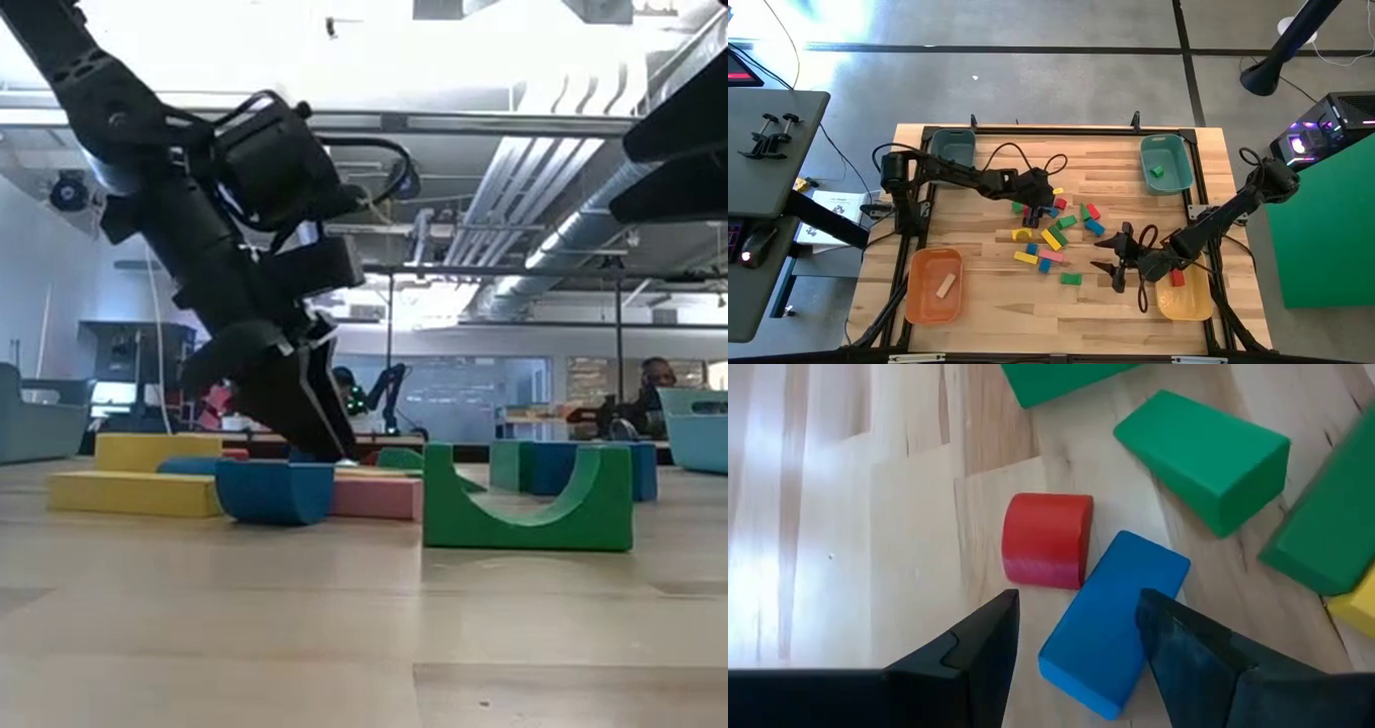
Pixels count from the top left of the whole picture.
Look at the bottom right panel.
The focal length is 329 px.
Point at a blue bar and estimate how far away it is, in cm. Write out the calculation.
Position in the image: (1112, 621)
Edge pixels: (1073, 696), (1151, 541)
Size in pixels = √((1151 − 1073)² + (696 − 541)²) = 174 px
Real size ≈ 6.1 cm
Depth = focal length × real size / size in pixels = 329 × 6.1 / 174 = 11.5 cm
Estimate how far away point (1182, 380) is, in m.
0.14
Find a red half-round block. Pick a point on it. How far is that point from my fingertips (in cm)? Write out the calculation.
Where the fingertips would meet: at (1084, 606), depth ≈ 11.0 cm
Red half-round block: at (1046, 539), depth ≈ 11.7 cm
Forward = object depth − fingertip depth = 11.7 − 11.0 = 0.7 cm
Right of the fingertips ≈ -1.2 cm
Down from the fingertips ≈ -2.2 cm
Distance = √(forward² + right² + down²) = √(0.7² + (-1.2)² + (-2.2)²) = 2.6 cm
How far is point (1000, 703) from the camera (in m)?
0.08
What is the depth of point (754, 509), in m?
0.18
